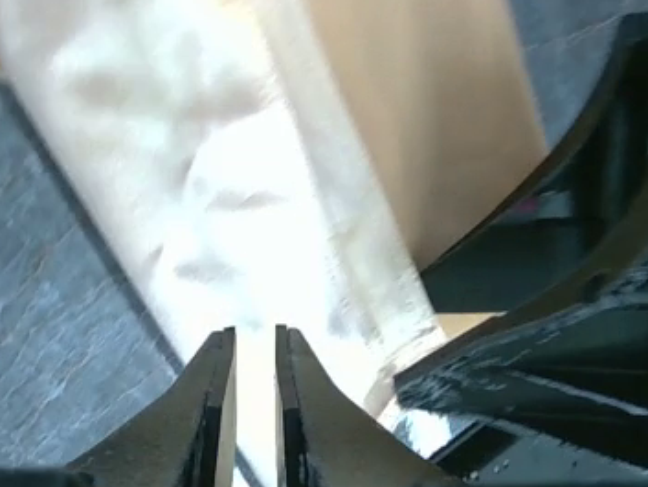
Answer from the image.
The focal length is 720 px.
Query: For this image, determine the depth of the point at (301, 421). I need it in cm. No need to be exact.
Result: 10 centimetres.
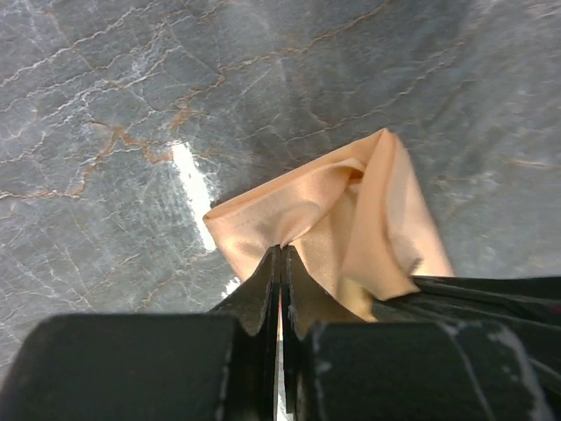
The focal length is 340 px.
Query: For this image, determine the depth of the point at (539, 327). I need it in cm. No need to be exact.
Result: 7 centimetres.
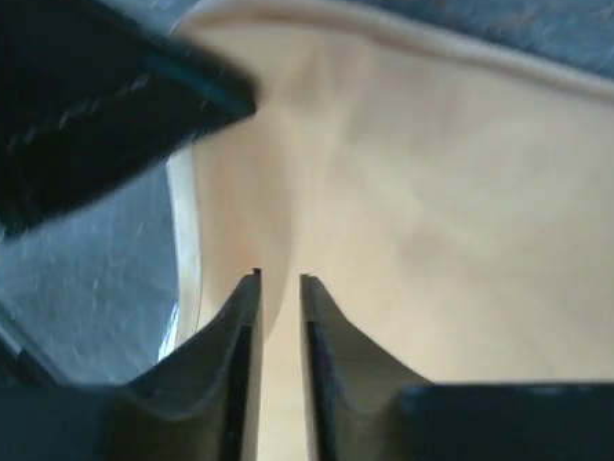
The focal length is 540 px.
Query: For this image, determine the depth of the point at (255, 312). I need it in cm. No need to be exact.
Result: 12 centimetres.
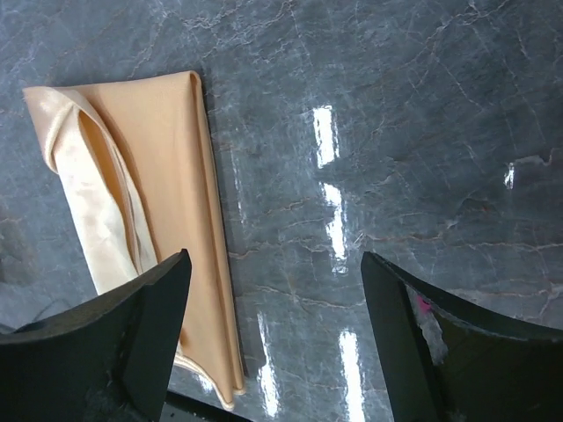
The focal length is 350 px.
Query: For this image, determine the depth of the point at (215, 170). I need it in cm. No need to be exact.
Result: 23 centimetres.
